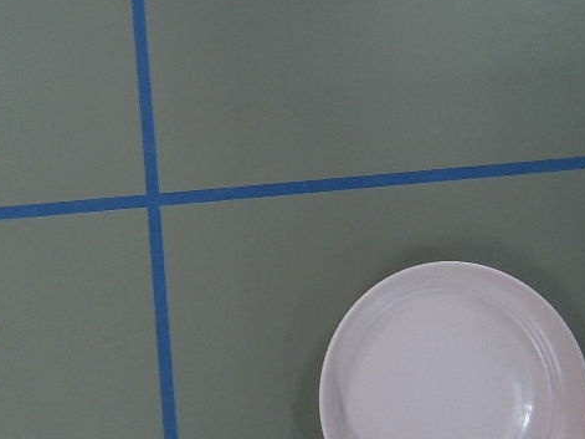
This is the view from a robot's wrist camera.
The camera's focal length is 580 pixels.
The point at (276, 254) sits 45.5 cm from the camera.
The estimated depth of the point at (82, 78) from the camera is 46.3 cm.
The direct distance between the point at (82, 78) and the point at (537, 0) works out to 39.0 cm.
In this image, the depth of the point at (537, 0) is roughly 49.8 cm.
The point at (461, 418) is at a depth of 44.4 cm.
